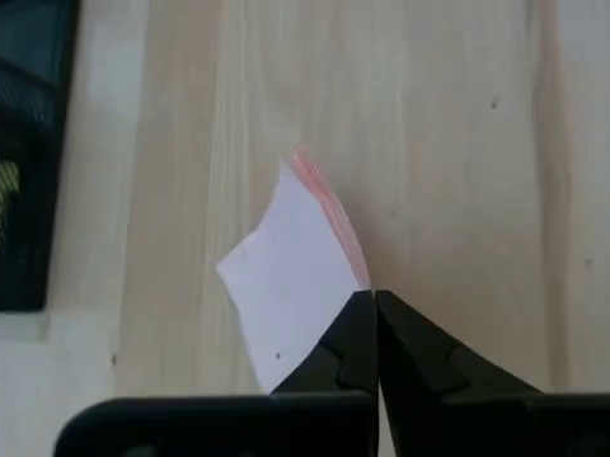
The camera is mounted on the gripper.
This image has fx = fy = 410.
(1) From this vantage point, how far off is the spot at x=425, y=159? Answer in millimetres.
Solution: 156 millimeters
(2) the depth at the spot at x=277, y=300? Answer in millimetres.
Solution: 169 millimeters
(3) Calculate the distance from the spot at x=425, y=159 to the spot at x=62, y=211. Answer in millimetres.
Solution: 192 millimeters
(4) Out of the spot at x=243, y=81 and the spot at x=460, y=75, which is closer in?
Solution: The spot at x=460, y=75
